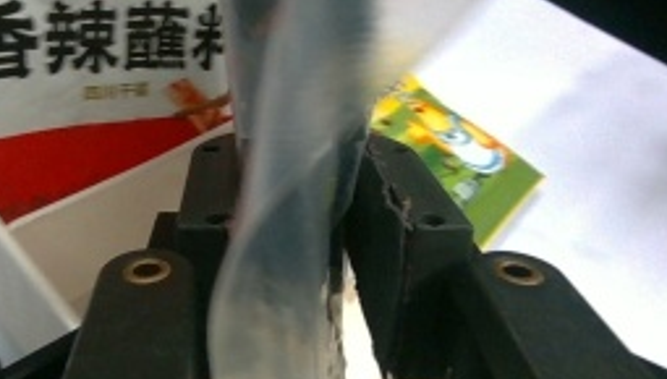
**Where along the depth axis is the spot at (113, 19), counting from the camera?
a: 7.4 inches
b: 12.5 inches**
a

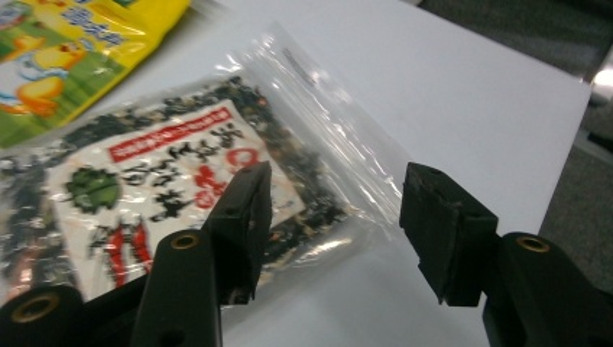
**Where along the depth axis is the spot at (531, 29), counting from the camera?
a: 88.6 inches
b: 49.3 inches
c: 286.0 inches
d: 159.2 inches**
b

